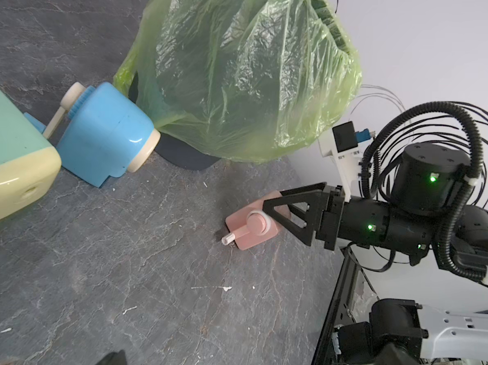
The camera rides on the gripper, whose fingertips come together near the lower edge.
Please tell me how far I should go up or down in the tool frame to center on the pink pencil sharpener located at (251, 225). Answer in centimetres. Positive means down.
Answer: 10.6
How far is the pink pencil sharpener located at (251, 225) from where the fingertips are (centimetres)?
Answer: 29.2
